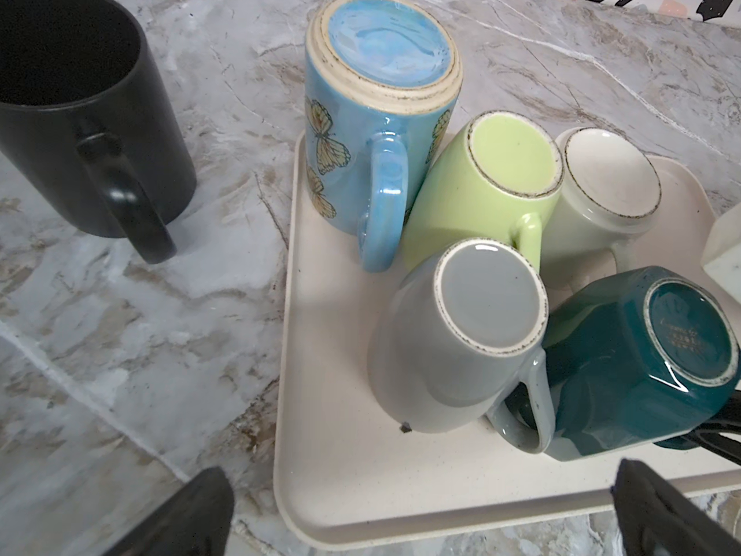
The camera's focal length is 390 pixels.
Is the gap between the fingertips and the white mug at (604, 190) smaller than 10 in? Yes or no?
Yes
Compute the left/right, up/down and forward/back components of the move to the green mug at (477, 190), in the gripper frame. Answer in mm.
The TCP reaches the green mug at (477, 190) after a tool-frame translation of 26 mm right, 31 mm up and 125 mm forward.
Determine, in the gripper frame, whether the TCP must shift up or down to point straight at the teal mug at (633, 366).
For pointing at the teal mug at (633, 366), the required vertical shift in the gripper's frame is down.
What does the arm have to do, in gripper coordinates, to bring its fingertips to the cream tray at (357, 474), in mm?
It's 37 mm left, 103 mm down and 79 mm forward.
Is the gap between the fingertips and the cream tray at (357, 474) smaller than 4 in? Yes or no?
No
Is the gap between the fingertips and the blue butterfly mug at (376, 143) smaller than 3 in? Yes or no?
No
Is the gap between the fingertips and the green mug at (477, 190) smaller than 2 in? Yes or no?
No
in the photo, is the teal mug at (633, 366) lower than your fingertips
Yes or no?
No.
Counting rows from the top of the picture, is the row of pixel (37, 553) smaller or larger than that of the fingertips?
The row number is larger for pixel (37, 553).
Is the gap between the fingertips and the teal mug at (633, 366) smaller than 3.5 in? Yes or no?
No
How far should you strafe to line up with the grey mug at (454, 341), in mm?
Something like 11 mm right.
